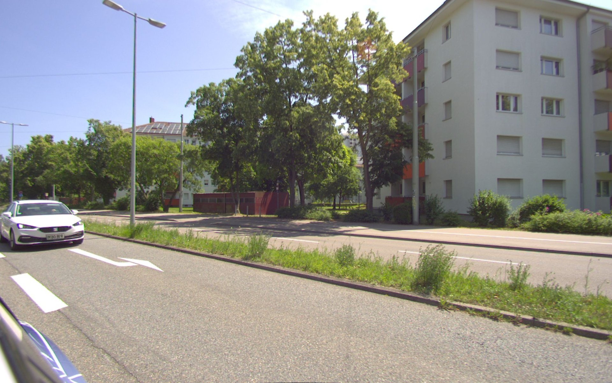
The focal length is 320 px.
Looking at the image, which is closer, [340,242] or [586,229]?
[340,242]

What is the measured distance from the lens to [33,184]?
251ft

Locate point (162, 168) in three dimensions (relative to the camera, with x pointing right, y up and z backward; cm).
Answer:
(-1532, 239, -3507)

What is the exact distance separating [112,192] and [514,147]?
5195 centimetres

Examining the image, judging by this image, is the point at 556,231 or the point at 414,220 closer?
the point at 556,231

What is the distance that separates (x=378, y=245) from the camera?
1073 centimetres

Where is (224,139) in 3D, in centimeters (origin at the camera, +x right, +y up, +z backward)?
(-740, 480, -3070)

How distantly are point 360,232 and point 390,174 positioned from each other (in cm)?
525

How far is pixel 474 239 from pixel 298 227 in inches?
358

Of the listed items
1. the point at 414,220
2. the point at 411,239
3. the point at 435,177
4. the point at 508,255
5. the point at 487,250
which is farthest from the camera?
the point at 435,177

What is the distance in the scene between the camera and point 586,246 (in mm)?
9711

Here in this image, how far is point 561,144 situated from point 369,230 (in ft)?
52.7

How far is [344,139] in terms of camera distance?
69.4ft

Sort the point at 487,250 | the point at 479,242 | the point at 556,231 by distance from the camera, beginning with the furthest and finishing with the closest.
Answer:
the point at 556,231
the point at 479,242
the point at 487,250

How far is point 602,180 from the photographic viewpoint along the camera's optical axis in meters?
21.3

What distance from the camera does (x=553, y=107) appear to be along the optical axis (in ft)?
70.0

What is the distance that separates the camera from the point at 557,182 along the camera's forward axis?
69.4 feet

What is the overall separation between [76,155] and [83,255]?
61.0m

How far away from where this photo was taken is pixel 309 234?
15554 mm

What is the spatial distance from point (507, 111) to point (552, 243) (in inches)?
514

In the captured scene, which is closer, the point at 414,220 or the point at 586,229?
the point at 586,229

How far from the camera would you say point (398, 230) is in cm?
1519

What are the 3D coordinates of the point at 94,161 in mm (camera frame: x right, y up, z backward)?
(-29965, 4107, -46028)
